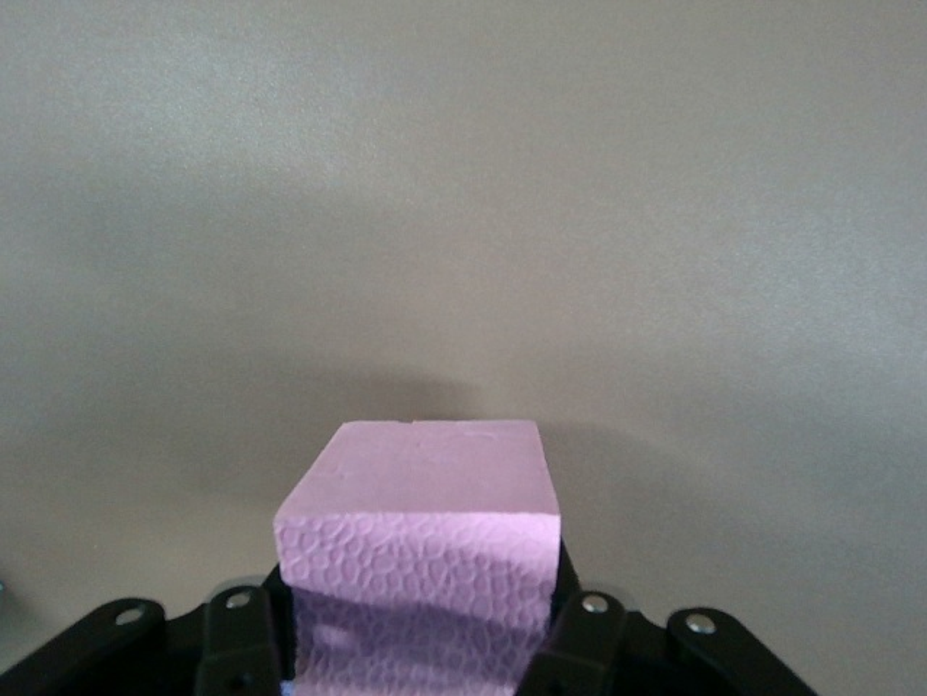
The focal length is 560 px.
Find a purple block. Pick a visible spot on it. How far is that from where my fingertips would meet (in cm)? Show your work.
Where the fingertips would meet: pixel (432, 566), depth ≈ 16.4 cm
Purple block: pixel (416, 532), depth ≈ 11.4 cm
Ahead = object depth − fingertip depth = 11.4 − 16.4 = -5.0 cm
Right of the fingertips ≈ 0.0 cm
Down from the fingertips ≈ -2.6 cm
Total distance = √(ahead² + right² + down²) = √((-5.0)² + 0.0² + (-2.6)²) = 5.6 cm
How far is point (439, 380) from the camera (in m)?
0.225
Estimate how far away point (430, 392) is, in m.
0.227
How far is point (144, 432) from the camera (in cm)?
24.1
